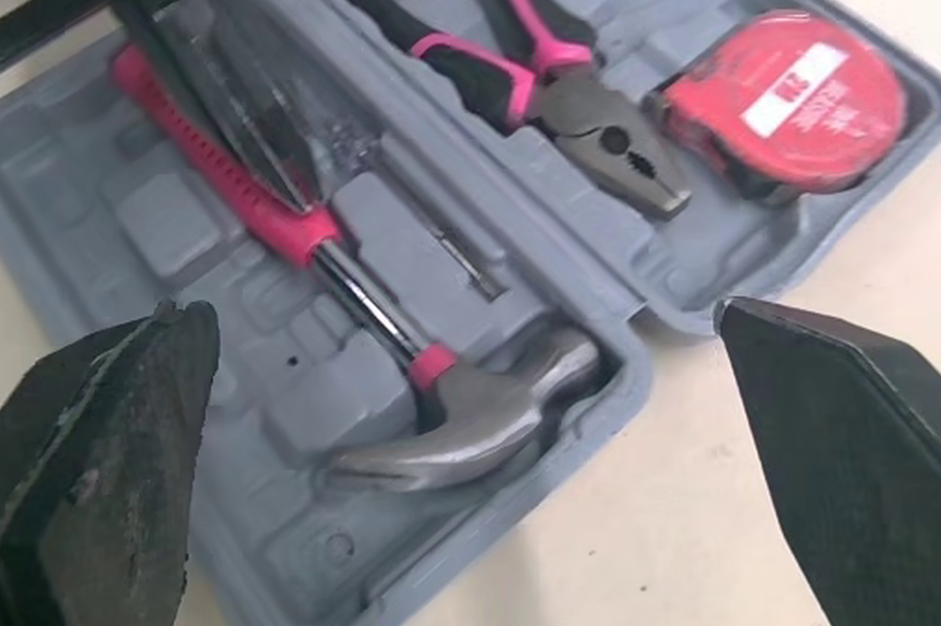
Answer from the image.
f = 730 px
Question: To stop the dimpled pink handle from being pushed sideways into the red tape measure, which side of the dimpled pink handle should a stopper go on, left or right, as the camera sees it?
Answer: right

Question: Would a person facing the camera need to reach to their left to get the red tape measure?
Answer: yes

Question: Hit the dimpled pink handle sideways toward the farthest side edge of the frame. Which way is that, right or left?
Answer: right

